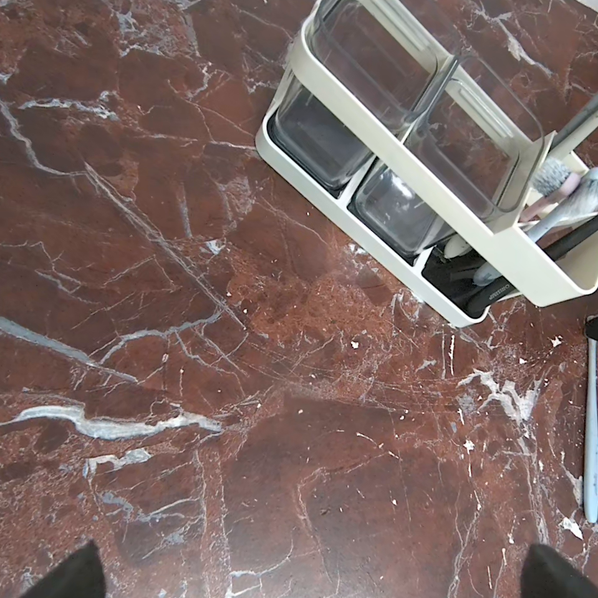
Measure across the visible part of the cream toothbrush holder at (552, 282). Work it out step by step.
Physical size ≈ 21.8 cm
Opposite edges: (296, 37), (565, 300)
Apparent size = √((565 − 296)² + (300 − 37)²) = 376 px
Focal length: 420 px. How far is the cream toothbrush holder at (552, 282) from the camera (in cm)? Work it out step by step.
Depth = focal length × physical size / apparent size = 420 × 21.8 / 376 = 24.4 cm
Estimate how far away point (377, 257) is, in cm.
33.7
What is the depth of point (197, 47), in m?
0.308
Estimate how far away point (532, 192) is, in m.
0.258
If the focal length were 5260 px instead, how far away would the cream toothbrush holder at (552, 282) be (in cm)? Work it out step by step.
Depth = focal length × physical size / apparent size = 5260 × 21.8 / 376 = 305.0 cm
